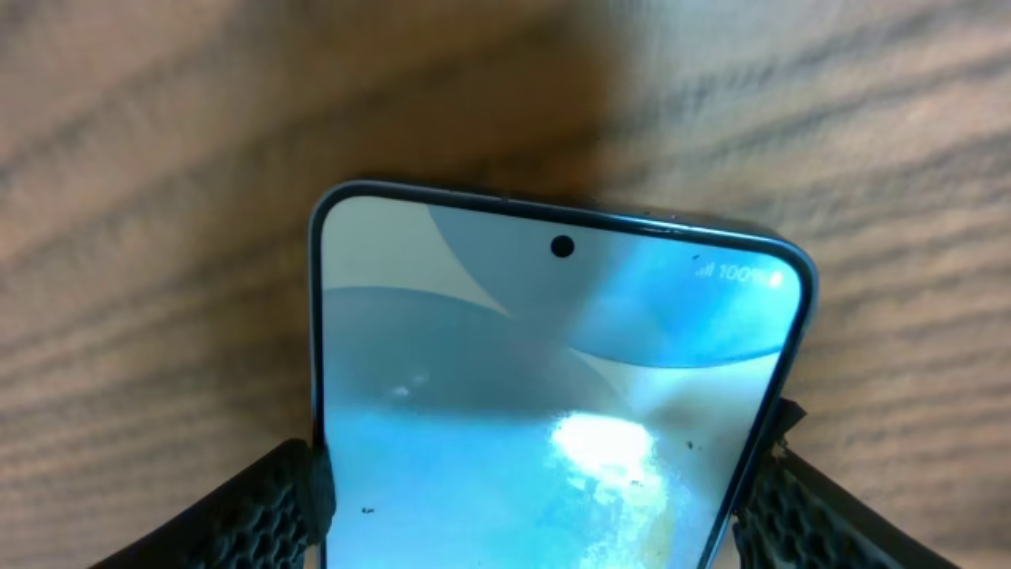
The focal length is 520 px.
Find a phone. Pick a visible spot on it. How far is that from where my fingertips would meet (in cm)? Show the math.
Where the fingertips would meet: pixel (501, 467), depth ≈ 9.5 cm
Phone: pixel (556, 342), depth ≈ 8.3 cm
Ahead = object depth − fingertip depth = 8.3 − 9.5 = -1.2 cm
Right of the fingertips ≈ 0.9 cm
Down from the fingertips ≈ -2.5 cm
Straight-line distance = √(ahead² + right² + down²) = √((-1.2)² + 0.9² + (-2.5)²) = 2.9 cm
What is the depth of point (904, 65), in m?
0.069
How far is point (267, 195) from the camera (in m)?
0.082
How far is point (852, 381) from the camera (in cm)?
8.9
